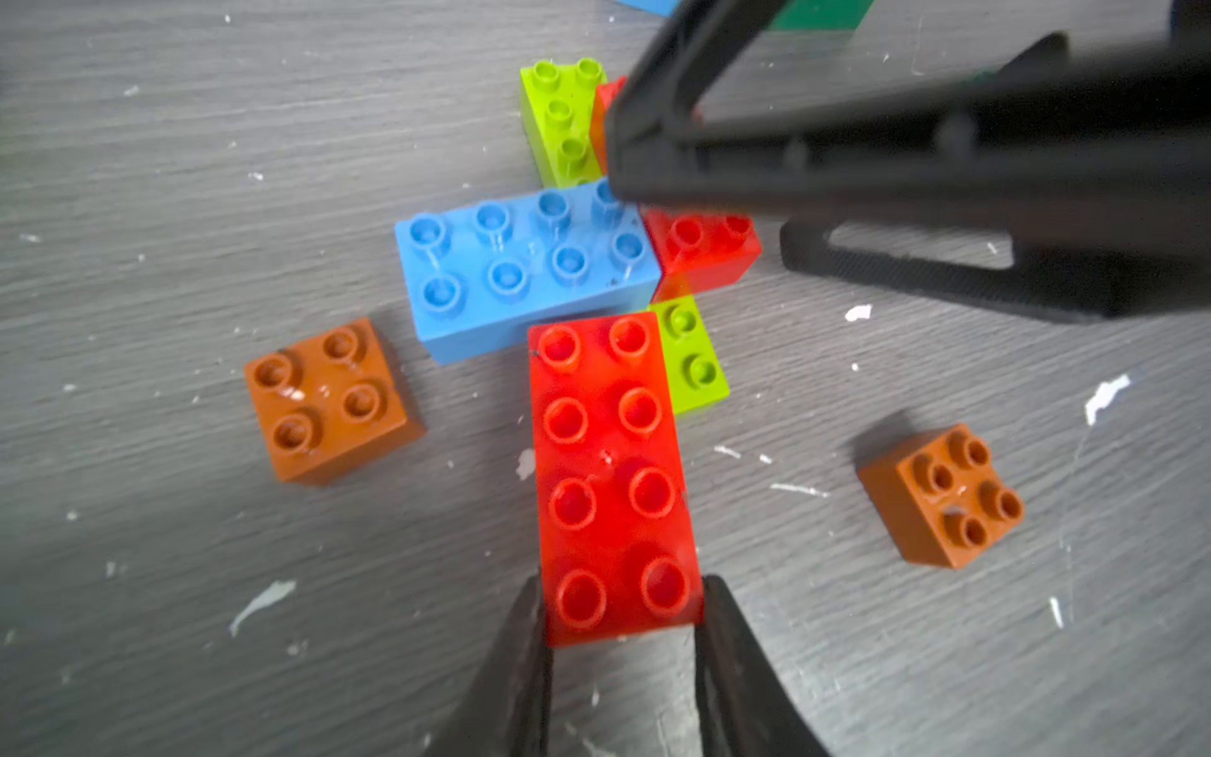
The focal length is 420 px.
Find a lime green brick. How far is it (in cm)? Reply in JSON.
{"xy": [691, 364], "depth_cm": 12.5}
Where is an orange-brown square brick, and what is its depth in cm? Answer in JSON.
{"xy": [334, 416], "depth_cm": 10.7}
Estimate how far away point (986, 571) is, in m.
0.147
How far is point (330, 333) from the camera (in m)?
0.110
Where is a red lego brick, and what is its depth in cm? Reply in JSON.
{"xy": [620, 556], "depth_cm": 8.3}
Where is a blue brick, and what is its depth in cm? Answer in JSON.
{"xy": [514, 264], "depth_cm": 10.1}
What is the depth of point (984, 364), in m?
0.173
